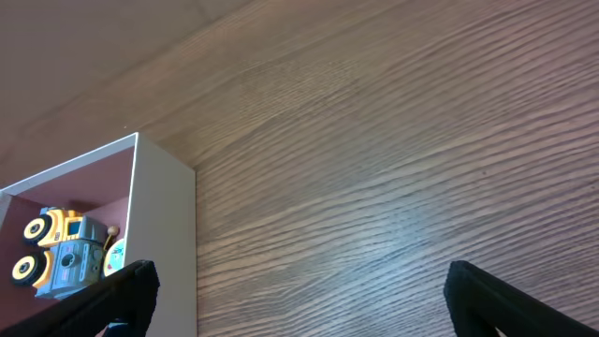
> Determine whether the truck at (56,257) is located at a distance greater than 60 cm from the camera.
No
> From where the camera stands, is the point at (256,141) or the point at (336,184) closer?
The point at (336,184)
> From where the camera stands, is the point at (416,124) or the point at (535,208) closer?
The point at (535,208)
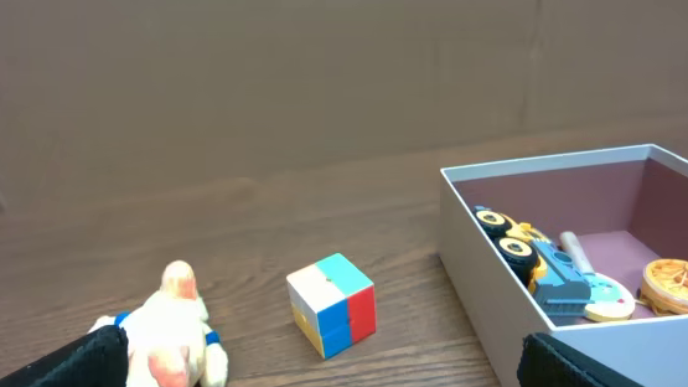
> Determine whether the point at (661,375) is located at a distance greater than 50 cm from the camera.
No
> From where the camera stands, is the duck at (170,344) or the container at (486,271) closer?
The duck
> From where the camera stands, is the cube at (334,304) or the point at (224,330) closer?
The cube at (334,304)
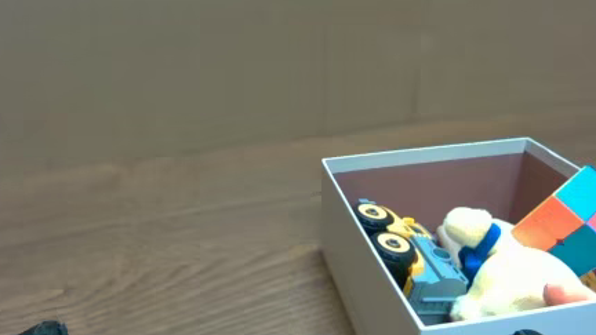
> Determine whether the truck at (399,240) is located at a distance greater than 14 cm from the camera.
Yes
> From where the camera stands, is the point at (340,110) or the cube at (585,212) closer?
The cube at (585,212)
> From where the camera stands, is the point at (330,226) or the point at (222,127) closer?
The point at (330,226)
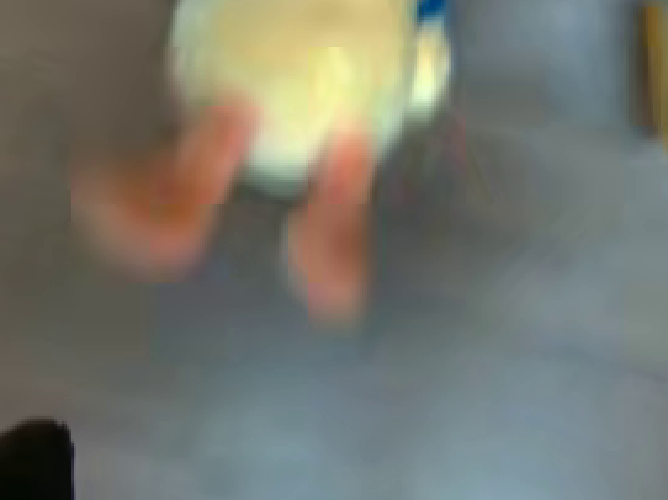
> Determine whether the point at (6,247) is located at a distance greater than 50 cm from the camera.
No
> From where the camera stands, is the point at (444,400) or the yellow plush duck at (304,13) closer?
The yellow plush duck at (304,13)
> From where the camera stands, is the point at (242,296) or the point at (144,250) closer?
The point at (144,250)
